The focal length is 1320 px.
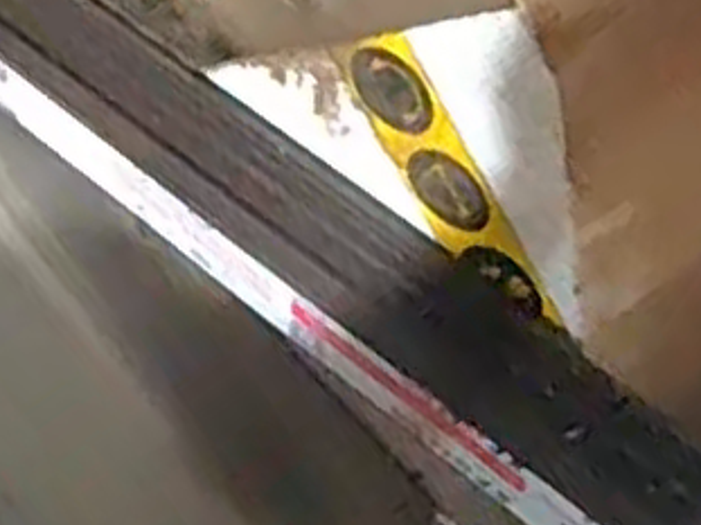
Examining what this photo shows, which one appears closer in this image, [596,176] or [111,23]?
[596,176]

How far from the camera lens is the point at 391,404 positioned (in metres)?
0.593

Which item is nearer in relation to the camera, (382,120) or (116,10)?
(382,120)

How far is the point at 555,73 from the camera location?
0.461 metres

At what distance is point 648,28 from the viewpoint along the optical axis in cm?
49.6

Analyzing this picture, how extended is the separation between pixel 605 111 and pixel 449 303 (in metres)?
0.122

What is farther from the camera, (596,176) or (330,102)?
(330,102)

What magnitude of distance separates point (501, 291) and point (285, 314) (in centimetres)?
10.1

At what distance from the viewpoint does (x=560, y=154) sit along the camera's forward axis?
48.9 centimetres

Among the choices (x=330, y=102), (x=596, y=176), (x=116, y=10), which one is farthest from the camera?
(x=116, y=10)

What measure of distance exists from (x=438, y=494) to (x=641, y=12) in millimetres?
351

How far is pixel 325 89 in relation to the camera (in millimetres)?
559

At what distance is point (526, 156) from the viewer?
0.498 meters

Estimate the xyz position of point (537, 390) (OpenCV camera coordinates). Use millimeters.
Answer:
(77, 54, 562)

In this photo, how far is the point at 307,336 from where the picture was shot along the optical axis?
60.3cm

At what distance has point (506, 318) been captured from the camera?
0.569m

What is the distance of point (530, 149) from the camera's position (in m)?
0.494

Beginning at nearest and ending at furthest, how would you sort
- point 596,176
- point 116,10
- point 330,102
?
point 596,176
point 330,102
point 116,10

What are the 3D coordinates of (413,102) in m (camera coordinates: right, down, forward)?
(0.024, -0.062, 0.524)

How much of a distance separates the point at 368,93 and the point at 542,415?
0.496 ft

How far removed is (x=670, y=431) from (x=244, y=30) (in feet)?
0.797

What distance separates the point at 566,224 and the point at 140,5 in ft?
0.749

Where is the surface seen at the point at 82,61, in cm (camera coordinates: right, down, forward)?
(-13.1, -9.8, 64.0)
